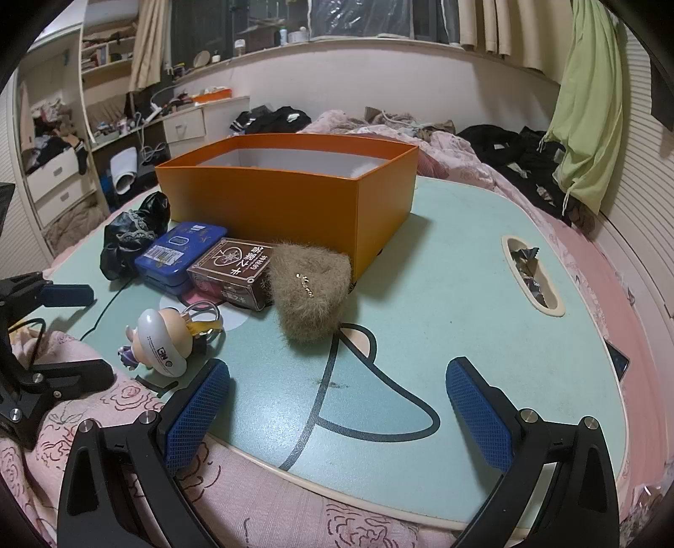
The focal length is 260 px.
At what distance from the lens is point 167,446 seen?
2.11 inches

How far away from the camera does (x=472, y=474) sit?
0.253 feet

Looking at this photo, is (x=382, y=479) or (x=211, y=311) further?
(x=211, y=311)

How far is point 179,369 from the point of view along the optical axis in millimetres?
107

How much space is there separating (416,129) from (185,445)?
4.166 feet

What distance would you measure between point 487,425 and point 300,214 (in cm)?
14.4

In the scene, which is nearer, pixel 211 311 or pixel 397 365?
pixel 397 365

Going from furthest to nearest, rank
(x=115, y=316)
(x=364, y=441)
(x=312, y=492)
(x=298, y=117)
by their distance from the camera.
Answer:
(x=298, y=117), (x=115, y=316), (x=364, y=441), (x=312, y=492)

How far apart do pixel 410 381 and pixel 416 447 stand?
0.033 meters

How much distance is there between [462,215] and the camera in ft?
0.774

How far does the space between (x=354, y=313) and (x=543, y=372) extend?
0.399ft

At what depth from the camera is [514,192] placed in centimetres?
61.2

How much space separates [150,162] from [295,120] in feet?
3.456

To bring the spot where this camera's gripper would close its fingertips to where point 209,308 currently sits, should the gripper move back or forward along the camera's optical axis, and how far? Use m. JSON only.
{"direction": "forward", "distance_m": 0.021}

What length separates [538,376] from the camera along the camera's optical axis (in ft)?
0.353

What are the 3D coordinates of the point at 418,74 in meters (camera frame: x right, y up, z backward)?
(0.397, 1.029, -0.913)

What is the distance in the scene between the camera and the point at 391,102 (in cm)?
105.2

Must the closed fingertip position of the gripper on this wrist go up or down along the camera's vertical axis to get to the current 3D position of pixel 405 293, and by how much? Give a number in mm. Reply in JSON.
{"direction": "up", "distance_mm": 31}

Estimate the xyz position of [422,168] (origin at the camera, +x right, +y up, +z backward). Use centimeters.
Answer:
(14.3, 19.5, -38.9)

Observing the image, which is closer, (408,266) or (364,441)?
(364,441)

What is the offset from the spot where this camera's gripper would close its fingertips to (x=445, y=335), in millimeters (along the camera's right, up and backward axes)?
(59, 9, -4)

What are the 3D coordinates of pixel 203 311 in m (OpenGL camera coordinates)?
(-0.084, -0.017, -0.148)

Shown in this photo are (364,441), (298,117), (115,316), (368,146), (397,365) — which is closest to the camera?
(364,441)

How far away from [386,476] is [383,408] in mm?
32

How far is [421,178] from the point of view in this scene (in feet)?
1.020

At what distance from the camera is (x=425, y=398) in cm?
10.7

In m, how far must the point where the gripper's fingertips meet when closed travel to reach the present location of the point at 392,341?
0.029
